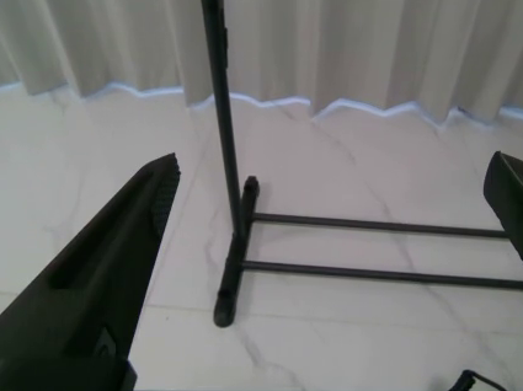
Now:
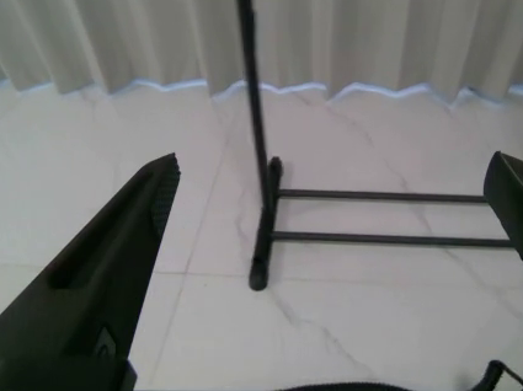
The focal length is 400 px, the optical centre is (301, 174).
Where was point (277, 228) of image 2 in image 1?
[248, 256]
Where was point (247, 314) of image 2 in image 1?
[210, 354]
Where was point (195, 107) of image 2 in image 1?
[171, 116]
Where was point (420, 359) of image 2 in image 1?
out of view
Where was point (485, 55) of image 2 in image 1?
[477, 76]
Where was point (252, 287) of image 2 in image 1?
[217, 323]
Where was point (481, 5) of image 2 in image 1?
[475, 25]
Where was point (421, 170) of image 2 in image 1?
[405, 196]
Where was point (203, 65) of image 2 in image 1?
[182, 71]
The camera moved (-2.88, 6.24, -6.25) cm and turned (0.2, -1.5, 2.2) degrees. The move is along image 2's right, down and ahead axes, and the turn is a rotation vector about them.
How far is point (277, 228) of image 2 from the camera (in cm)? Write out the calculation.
Match in image 1: (248, 256)
Lens distortion: small
Without the rotation = (248, 256) rotated by (-0.2, 1.5, -2.2) degrees = (262, 259)
Shift in y = 259 - 228 = 31 px
Pixels from centre = 259 - 174 = 85 px
Depth = (focal length * move down - pixels from centre * move ahead) / shift = (400 * 6.24 - 85 * (-6.25)) / 31 = (2496 - (-531.25)) / 31 = 3027.25 / 31 = 97.7 cm
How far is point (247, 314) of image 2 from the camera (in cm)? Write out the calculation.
Match in image 1: (210, 354)
Lens distortion: small
Without the rotation = (210, 354) rotated by (-0.2, 1.5, -2.2) degrees = (228, 358)
Shift in y = 358 - 314 = 44 px
Pixels from centre = 358 - 174 = 184 px
Depth = (focal length * move down - pixels from centre * move ahead) / shift = (400 * 6.24 - 184 * (-6.25)) / 44 = (2496 - (-1150)) / 44 = 3646 / 44 = 82.9 cm
